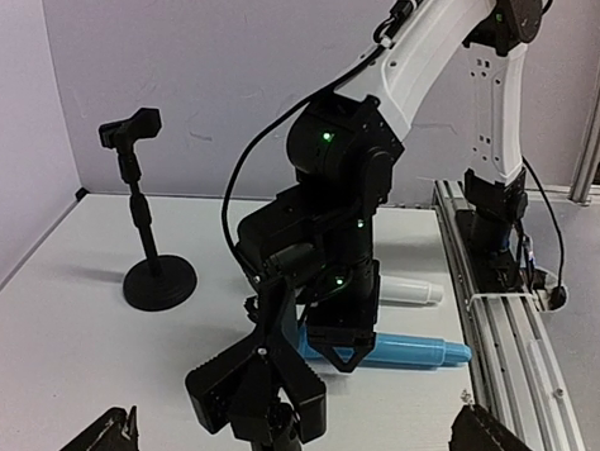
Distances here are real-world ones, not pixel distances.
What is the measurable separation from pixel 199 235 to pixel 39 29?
514mm

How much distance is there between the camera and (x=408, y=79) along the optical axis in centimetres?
31.8

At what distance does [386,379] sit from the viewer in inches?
18.36

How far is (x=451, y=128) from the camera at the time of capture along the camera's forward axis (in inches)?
28.94

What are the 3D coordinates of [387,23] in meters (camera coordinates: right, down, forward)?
(0.076, -0.173, 0.338)

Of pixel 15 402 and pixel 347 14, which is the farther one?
pixel 347 14

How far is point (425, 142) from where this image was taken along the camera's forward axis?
75.3 cm

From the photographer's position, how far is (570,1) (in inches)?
22.45

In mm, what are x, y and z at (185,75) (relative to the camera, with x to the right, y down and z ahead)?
(-206, -269, 726)

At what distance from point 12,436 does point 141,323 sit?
231 mm

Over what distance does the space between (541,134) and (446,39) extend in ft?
1.696

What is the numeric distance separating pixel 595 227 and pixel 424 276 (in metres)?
0.382

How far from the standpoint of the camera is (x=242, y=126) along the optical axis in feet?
2.529

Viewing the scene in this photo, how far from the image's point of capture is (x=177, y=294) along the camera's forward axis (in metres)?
0.575

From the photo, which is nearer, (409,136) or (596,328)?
(596,328)

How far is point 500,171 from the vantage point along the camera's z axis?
1.674ft

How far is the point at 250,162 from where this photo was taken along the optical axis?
805 mm

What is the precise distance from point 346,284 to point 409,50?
21.0 cm

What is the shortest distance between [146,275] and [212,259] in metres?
0.107

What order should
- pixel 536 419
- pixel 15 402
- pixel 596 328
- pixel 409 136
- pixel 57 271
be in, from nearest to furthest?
1. pixel 536 419
2. pixel 15 402
3. pixel 596 328
4. pixel 57 271
5. pixel 409 136

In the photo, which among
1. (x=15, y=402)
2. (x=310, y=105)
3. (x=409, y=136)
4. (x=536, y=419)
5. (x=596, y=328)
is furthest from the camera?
(x=409, y=136)

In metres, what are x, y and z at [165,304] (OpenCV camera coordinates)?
(-0.184, 0.109, 0.565)

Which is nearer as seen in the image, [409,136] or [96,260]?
[96,260]
